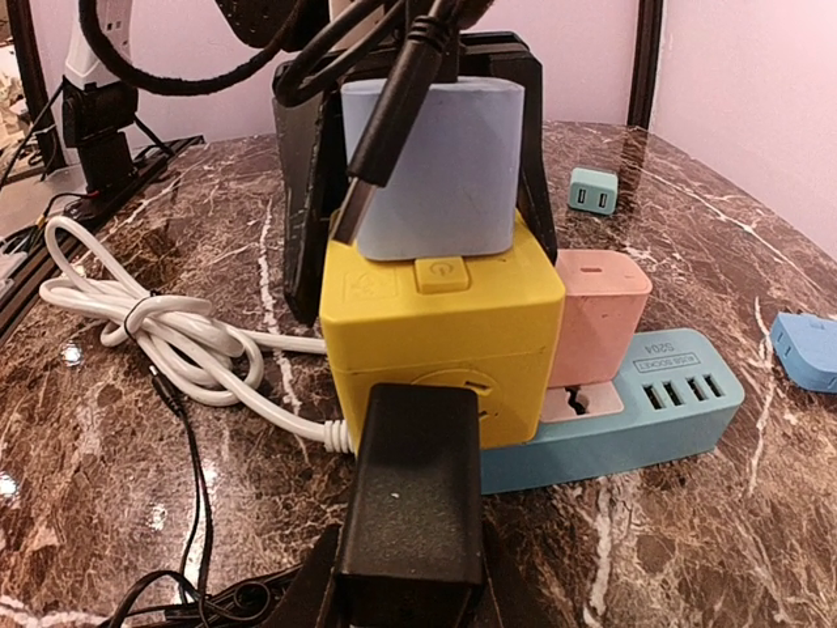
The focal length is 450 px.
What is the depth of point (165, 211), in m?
0.386
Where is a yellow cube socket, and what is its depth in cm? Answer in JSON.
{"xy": [472, 323], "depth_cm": 10.2}
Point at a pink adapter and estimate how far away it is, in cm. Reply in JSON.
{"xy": [608, 288], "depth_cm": 13.4}
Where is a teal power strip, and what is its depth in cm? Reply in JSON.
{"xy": [678, 389], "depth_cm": 15.2}
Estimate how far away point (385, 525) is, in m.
0.074
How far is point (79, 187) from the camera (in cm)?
47.5
